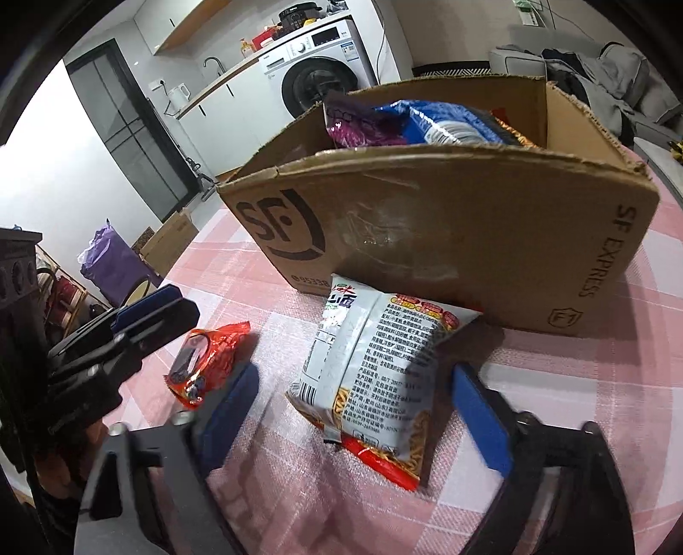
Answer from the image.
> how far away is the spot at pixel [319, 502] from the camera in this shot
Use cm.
11.8 centimetres
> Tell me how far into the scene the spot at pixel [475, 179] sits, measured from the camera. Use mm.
78 millimetres
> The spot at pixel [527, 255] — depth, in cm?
9.4 centimetres
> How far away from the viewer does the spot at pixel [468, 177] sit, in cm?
7.9 centimetres
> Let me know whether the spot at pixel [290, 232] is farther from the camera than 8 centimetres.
yes
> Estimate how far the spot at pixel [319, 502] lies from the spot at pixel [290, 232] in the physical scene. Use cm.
16.5 centimetres
